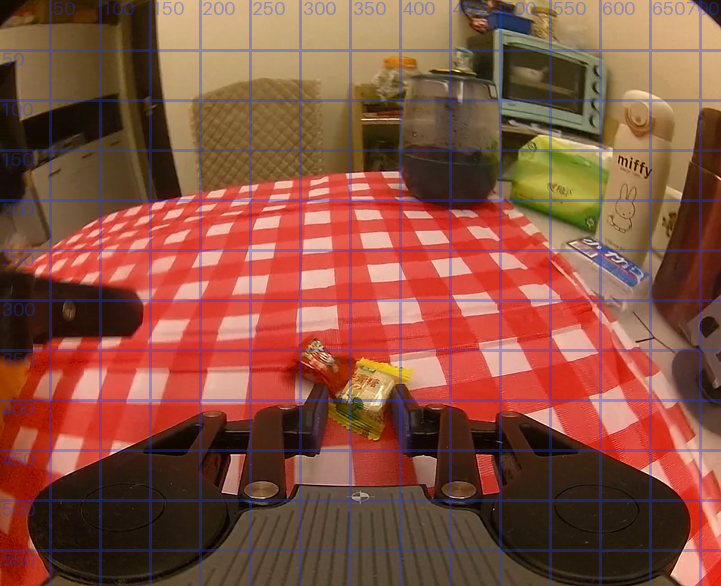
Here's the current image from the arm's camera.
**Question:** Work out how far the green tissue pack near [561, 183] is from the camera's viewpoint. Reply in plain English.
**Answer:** In this image, the depth of the green tissue pack near [561, 183] is roughly 14.0 inches.

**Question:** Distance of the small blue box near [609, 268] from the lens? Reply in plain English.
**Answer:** Relative to the camera, the small blue box near [609, 268] sits at a depth of 8.8 inches.

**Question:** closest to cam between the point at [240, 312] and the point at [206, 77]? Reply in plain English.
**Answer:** Between the point at [240, 312] and the point at [206, 77], the lens is nearest to the point at [240, 312].

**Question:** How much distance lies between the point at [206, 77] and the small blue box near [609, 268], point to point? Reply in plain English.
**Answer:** A straight line from the point at [206, 77] to the small blue box near [609, 268] would be 55.0 inches long.

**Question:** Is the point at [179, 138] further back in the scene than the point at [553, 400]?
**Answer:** Yes.

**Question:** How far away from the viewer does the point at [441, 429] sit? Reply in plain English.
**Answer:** Looking through the camera, the point at [441, 429] is about 3.3 inches away.

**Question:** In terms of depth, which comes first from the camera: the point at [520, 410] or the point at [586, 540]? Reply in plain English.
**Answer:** Comparing how far the point at [520, 410] and the point at [586, 540] are from the camera, the nearer is the point at [586, 540].

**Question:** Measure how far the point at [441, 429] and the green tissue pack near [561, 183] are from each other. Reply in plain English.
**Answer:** The straight-line distance between the point at [441, 429] and the green tissue pack near [561, 183] is 16.2 inches.

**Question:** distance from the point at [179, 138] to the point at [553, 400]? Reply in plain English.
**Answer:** The estimated distance from the point at [553, 400] to the point at [179, 138] is 58.3 inches.

